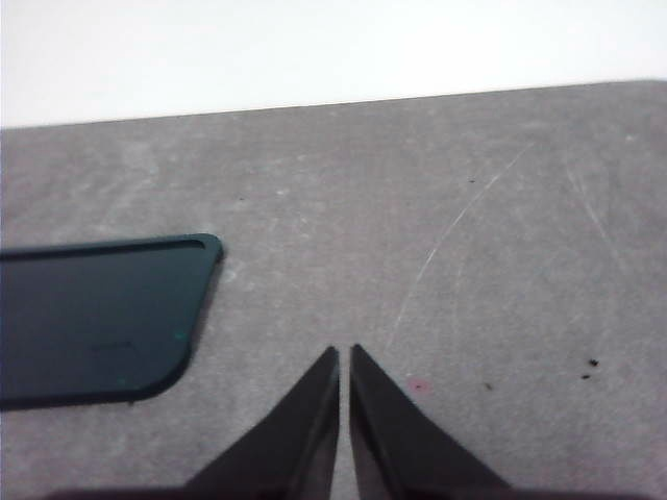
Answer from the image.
Input: need distance the tray near x=98, y=318 to the spot at x=415, y=348
Measure in millimetres. Number only.
Output: 211
Input: need distance the spot at x=453, y=80 to the spot at x=501, y=267
Measure in millimetres. Number only.
Output: 427
Input: need distance the spot at x=454, y=150 to the spot at x=336, y=234
Measure in millimetres. Number only.
Output: 205
Input: need distance the spot at x=519, y=408 to the spot at x=413, y=364
Measure in millimetres. Number only.
Output: 59
Input: Looking at this photo, what's the depth of the spot at x=413, y=364 (millimetres)? Number only.
Output: 269
Input: Which is nearer to us in this shot, the tray near x=98, y=318 or the spot at x=519, y=408?
Output: spot at x=519, y=408
Input: How far away from the viewer does the spot at x=453, y=80 sit (millimetres)? Number only.
Output: 678
